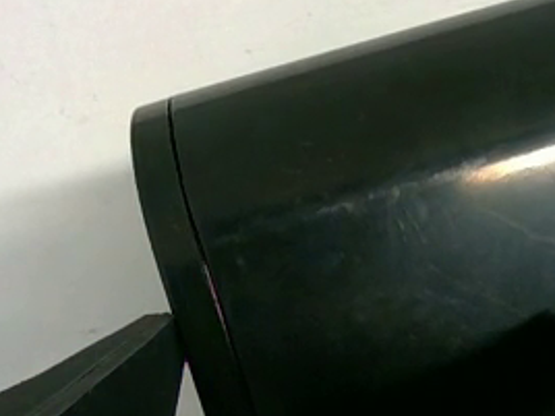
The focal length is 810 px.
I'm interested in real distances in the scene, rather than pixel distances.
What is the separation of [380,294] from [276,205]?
0.080ft

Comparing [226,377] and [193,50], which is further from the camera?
[193,50]

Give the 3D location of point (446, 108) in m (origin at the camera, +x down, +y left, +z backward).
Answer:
(-0.019, -0.032, -0.149)

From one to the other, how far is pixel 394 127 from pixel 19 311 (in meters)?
0.224

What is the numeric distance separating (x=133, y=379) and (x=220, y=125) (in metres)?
0.053

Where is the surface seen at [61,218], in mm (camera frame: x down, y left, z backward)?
(4, 83, -331)

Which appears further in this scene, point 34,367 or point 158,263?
point 34,367

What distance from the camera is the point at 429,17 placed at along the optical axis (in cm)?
32.8

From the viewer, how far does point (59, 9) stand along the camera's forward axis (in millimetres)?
335

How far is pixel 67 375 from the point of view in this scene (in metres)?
0.114

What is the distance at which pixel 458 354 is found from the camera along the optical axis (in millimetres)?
143

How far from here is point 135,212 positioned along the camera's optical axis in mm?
329

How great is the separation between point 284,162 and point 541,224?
4.8cm

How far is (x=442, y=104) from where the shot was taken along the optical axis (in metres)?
0.150

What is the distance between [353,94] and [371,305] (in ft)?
0.133

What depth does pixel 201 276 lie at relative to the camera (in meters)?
0.146

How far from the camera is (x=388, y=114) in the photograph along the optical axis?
0.151 metres

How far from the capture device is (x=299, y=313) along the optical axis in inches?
5.69

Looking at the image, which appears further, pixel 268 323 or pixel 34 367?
pixel 34 367

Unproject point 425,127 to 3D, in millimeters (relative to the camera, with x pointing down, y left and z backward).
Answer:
(-15, -27, -148)
